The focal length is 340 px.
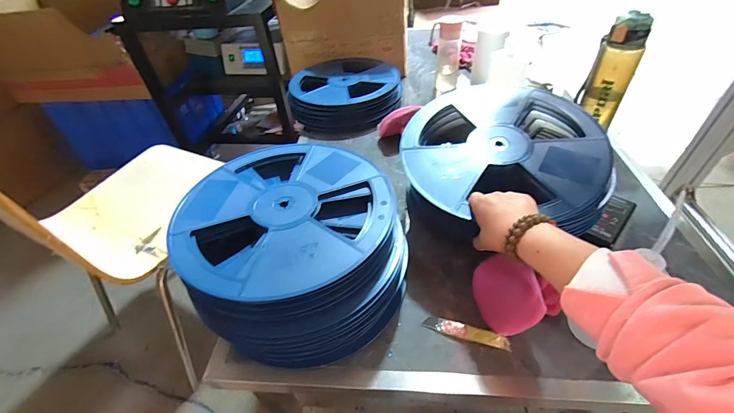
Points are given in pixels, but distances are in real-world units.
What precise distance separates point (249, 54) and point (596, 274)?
5.169ft

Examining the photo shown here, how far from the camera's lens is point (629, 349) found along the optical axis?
0.289m

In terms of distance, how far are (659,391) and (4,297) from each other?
196.2cm

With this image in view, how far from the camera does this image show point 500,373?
17.98 inches

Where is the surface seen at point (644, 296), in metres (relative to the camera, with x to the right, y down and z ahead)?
(0.229, 0.074, 0.278)

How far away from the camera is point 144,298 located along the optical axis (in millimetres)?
1053

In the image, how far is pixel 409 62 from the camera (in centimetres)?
130.4

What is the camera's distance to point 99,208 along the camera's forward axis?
33.73 inches

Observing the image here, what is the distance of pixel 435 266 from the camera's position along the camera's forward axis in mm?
576

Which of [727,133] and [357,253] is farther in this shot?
[727,133]

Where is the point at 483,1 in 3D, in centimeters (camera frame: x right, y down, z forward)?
(73.8, -129.8, 213.3)

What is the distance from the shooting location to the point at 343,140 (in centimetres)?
89.3

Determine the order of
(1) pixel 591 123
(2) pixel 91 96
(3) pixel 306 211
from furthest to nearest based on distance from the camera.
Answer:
(2) pixel 91 96, (1) pixel 591 123, (3) pixel 306 211

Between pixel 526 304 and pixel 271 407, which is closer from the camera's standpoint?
pixel 526 304

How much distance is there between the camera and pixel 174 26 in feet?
3.916

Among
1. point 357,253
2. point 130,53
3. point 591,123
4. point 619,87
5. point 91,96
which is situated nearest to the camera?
point 357,253

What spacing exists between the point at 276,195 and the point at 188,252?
5.61 inches

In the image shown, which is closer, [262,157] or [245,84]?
[262,157]

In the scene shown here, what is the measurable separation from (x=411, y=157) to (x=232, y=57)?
4.260ft

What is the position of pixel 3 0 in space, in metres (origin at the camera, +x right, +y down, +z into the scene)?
(-1.565, -0.888, 1.453)

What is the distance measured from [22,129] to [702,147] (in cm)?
264.4

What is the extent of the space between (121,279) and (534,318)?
707mm

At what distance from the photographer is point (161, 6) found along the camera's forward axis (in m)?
1.154
